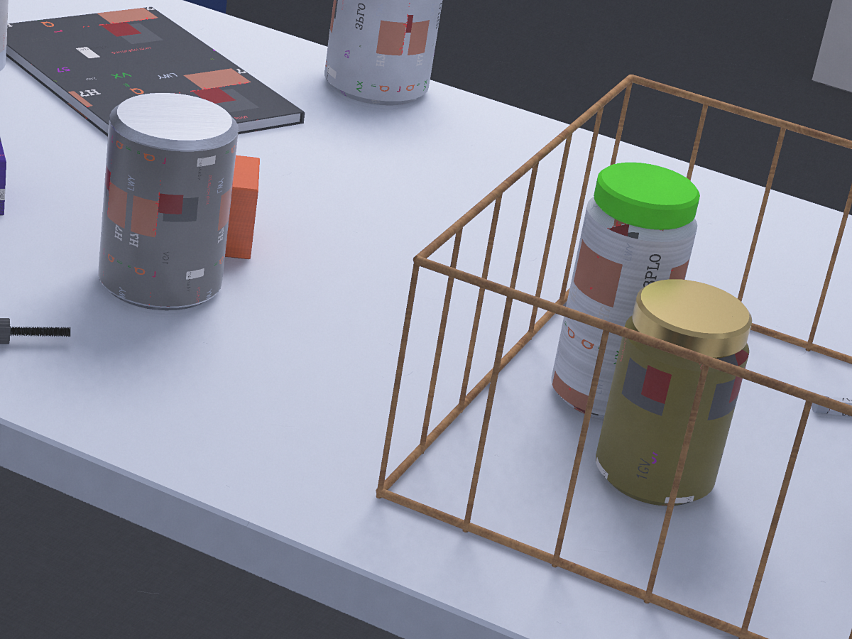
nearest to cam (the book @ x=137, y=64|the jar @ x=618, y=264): the jar
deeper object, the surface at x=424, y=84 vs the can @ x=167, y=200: the surface at x=424, y=84
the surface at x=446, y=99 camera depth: 1.48 m
